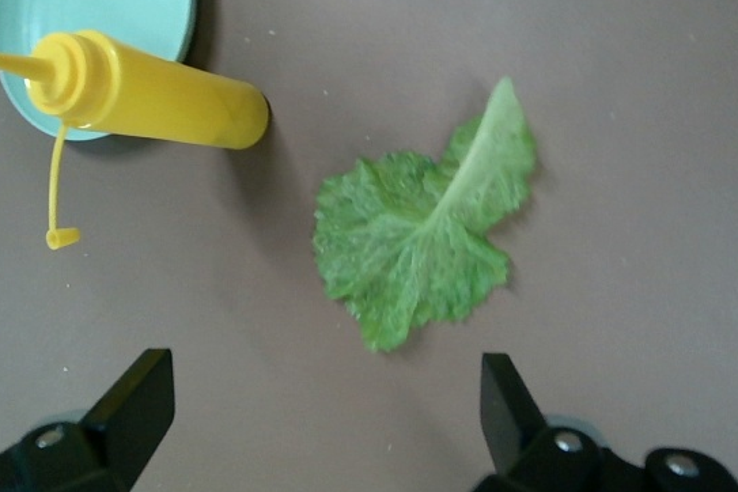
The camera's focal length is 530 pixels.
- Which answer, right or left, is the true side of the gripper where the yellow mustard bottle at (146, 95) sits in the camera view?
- Left
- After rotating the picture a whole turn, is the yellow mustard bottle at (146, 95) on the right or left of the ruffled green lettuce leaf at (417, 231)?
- Left
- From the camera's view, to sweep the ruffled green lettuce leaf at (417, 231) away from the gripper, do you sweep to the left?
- No
